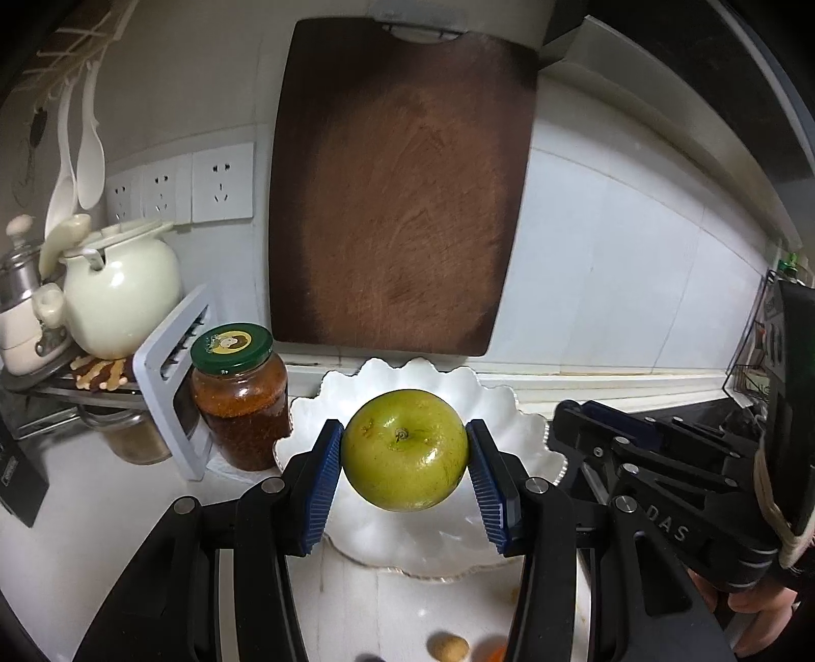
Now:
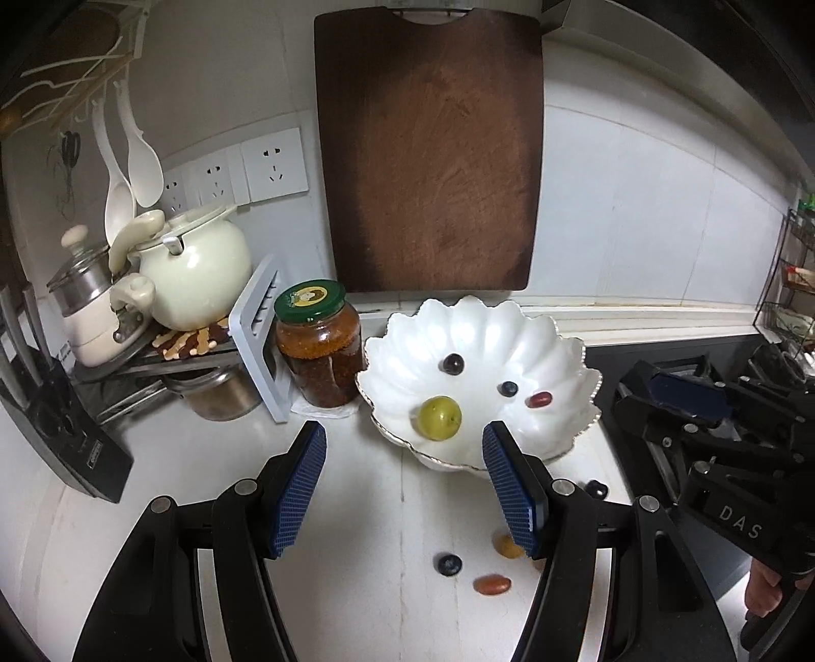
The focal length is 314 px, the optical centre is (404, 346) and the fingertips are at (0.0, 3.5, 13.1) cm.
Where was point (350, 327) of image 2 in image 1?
[274, 384]
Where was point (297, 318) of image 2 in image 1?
[212, 368]
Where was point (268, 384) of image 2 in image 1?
[177, 438]
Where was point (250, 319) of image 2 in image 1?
[160, 360]
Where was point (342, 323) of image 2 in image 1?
[266, 378]
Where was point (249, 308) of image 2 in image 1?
[159, 348]
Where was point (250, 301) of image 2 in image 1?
[163, 339]
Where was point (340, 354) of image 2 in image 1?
[260, 414]
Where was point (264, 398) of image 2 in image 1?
[173, 452]
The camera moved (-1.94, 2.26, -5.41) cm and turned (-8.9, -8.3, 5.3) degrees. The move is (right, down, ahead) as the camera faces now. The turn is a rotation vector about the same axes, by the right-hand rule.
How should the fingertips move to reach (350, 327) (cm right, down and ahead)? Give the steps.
Same point in image 1: (274, 384)
Lens distortion: too large to triangulate
Estimated depth ≈ 34.7 cm
Right of the camera = (x − centre x) × depth / focal length = (350 − 404) × 34.7 / 314 = -6.0 cm
Down from the camera = (y − centre y) × depth / focal length = (327 − 346) × 34.7 / 314 = -2.1 cm
Offset = (right, down, depth) − fingertips = (-6.0, -2.1, 34.7) − (0.0, 3.5, 13.1) = (-6.0, -5.6, 21.6) cm
Would closing now pinch that exact spot? no
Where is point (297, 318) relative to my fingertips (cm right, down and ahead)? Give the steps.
Same point in image 1: (212, 368)
Lens distortion: too large to triangulate
Estimated depth ≈ 30.8 cm
Right of the camera ≈ -11.0 cm
Down from the camera ≈ -2.8 cm
Offset = (right, down, depth) − fingertips = (-11.0, -2.8, 30.8) − (0.0, 3.5, 13.1) = (-11.0, -6.3, 17.7) cm
Would closing now pinch that exact spot? no
